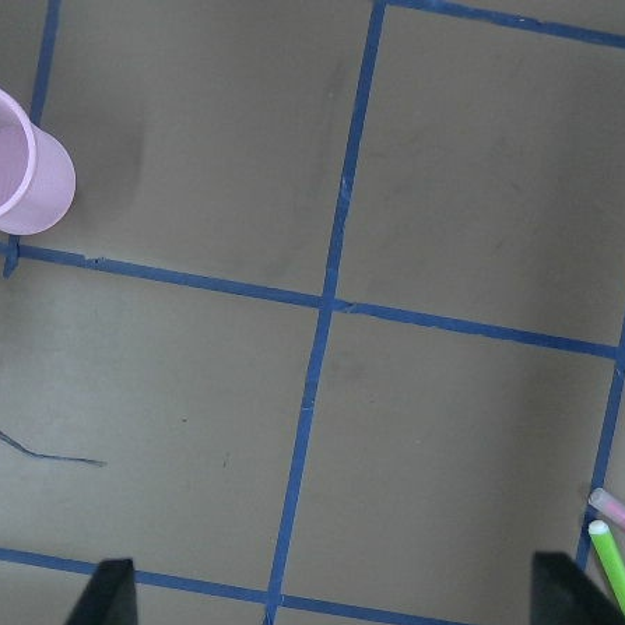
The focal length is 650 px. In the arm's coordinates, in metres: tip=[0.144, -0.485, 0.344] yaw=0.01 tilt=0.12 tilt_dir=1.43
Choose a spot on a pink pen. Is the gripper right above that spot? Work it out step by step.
Pink pen: pixel (608, 506)
Going straight down, the gripper lands at: (290, 413)
Offset right in the image ≈ 0.248 m
Offset up in the image ≈ -0.078 m
Image right, in the arm's axes = (cos(yaw), sin(yaw)) = (cos(0.01), sin(0.01)) = (1.000, 0.010)
Image up, in the arm's axes = (-sin(yaw), cos(yaw)) = (-0.010, 1.000)
Move = offset right × image right + offset up × image up = 0.248 × (1.000, 0.010) + (-0.078) × (-0.010, 1.000) = (0.249, -0.076) m
Target = tip + move = (0.144, -0.485) + (0.249, -0.076) = (0.393, -0.561) m
Distance to move = √(0.249² + (-0.076)²) = 0.260 m
Lined up (within 0.02 m)? 0.260 ≥ 0.02, so no
